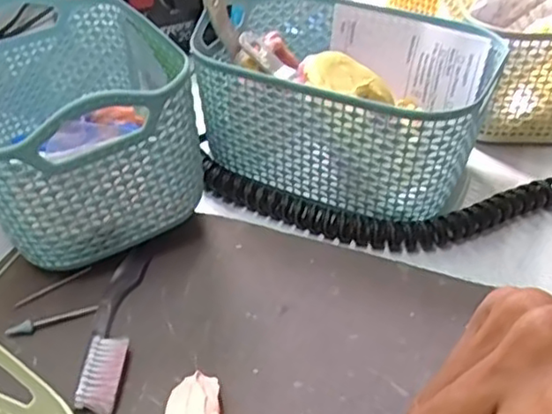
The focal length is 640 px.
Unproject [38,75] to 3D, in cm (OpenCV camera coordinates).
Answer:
(-15.4, -8.5, 41.8)

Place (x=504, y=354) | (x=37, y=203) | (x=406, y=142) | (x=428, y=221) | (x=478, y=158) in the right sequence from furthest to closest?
(x=478, y=158)
(x=428, y=221)
(x=406, y=142)
(x=37, y=203)
(x=504, y=354)

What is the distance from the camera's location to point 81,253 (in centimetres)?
31.6

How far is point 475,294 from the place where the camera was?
1.072 feet

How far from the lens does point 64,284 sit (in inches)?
12.71

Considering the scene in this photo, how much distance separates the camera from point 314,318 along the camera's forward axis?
12.35 inches

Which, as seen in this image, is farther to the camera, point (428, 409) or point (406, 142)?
point (406, 142)

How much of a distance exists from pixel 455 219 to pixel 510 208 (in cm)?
3.5

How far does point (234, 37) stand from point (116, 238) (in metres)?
0.152

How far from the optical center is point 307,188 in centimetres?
37.2

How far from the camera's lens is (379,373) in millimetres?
290

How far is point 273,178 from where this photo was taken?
380 mm

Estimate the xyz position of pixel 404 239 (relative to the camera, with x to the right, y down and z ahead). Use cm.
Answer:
(7.0, 1.8, 35.3)

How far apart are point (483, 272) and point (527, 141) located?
0.439 feet

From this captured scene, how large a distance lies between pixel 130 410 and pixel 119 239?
0.089 meters

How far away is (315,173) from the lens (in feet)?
1.187

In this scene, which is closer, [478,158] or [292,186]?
[292,186]

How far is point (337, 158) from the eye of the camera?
348 mm

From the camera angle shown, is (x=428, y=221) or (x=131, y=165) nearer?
(x=131, y=165)

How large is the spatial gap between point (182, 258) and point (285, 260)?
0.181 ft

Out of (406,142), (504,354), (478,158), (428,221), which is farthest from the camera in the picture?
(478,158)

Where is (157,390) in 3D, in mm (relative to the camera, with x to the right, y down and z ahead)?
(-52, 81, 278)
